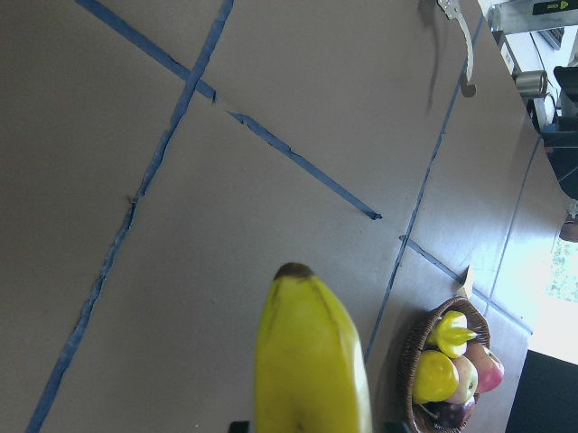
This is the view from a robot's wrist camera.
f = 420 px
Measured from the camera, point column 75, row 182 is twenty-nine centimetres away.
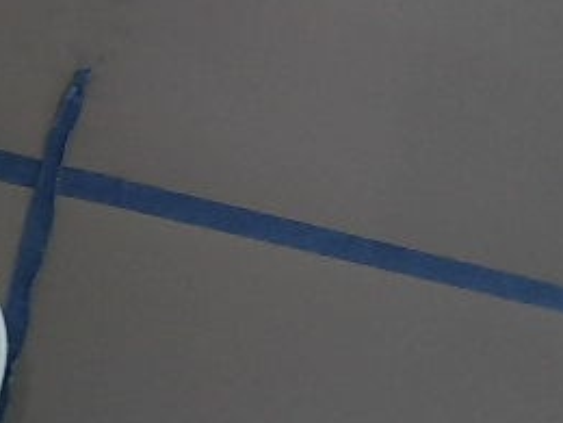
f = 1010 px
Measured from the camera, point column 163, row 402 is thirty-five centimetres away.
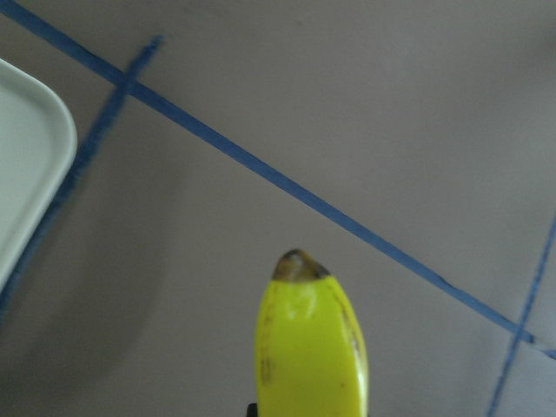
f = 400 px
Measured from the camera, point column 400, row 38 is thirty-four centimetres away.
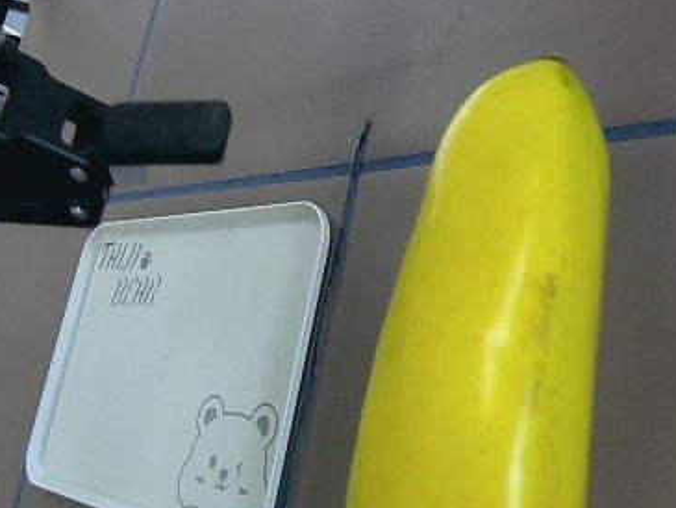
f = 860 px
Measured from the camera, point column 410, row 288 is fifteen centimetres away.
